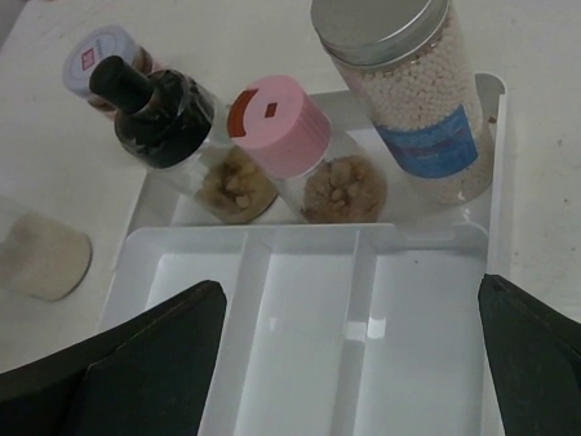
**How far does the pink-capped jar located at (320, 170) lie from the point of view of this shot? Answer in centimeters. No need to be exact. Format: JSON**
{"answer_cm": 29}

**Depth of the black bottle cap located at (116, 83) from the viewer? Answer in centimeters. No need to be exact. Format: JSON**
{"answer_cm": 27}

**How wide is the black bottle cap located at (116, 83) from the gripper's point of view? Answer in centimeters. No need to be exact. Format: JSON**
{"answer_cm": 2}

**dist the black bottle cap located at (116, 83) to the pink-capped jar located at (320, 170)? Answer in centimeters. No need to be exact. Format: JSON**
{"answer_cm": 12}

